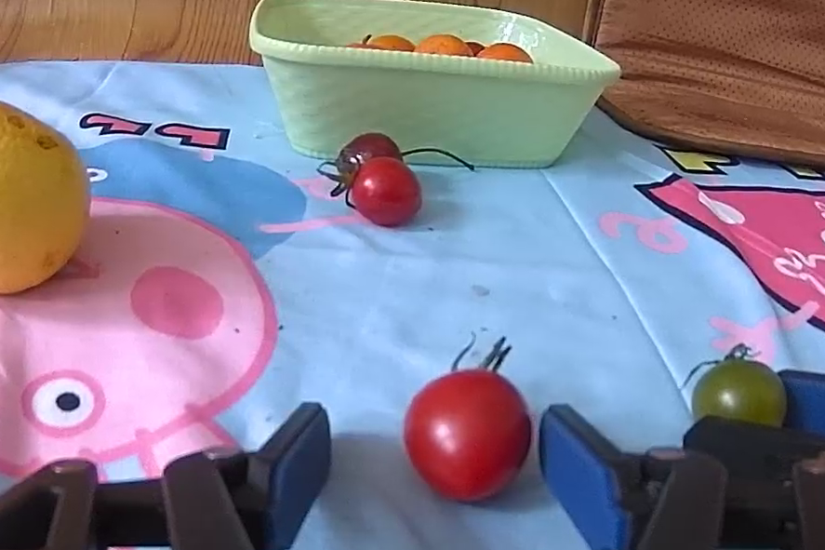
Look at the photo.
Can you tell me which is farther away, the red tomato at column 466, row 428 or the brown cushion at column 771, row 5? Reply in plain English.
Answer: Looks like the brown cushion.
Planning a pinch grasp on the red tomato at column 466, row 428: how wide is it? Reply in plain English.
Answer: About 1.1 inches.
